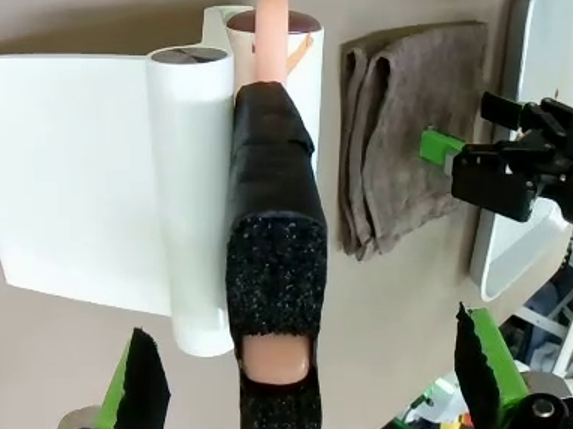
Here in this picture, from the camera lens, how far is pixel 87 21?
20.6 cm

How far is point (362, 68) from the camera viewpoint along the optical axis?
31.5 centimetres

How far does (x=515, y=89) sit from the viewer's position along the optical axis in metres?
0.46

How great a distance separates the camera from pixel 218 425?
14.56 inches

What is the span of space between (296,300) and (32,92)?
12.8cm

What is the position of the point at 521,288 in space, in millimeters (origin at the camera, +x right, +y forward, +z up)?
(354, 763, -115)

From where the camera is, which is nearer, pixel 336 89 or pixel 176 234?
pixel 176 234

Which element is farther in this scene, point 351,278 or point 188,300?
point 351,278

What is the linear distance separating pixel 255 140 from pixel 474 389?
0.08 meters

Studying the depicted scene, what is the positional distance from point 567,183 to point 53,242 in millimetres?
287

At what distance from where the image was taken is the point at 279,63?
0.17 m

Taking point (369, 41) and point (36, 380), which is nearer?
point (36, 380)

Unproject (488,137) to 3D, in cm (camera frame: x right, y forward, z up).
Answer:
(19.1, 48.5, 7.3)

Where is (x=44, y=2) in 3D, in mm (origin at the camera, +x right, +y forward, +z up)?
(-97, 189, 83)

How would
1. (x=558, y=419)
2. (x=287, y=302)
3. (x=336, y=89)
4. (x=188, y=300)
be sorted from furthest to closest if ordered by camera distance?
(x=336, y=89) > (x=188, y=300) > (x=287, y=302) > (x=558, y=419)

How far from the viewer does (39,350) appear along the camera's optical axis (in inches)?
9.72

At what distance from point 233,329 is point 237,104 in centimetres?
7.5

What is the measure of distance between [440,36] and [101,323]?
29.1 centimetres

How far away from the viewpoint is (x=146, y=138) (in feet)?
0.57

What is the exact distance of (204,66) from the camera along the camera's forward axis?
5.72 inches

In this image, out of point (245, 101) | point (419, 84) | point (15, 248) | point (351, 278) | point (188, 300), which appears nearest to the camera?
point (245, 101)

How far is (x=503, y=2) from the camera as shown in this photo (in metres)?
0.43

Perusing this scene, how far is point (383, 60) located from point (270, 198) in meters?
0.24
